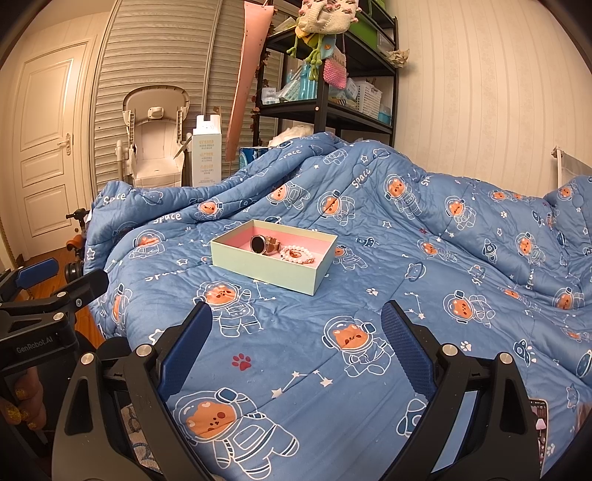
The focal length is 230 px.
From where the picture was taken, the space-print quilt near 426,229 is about 55.9cm away.
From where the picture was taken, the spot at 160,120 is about 116.5cm away.
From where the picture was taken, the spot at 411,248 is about 51.9cm away.
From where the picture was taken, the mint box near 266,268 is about 35.8cm away.
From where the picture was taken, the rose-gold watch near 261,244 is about 44.8cm away.
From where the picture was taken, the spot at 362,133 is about 149.1cm away.
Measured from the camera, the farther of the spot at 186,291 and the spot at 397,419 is the spot at 186,291.
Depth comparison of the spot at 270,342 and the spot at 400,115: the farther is the spot at 400,115.
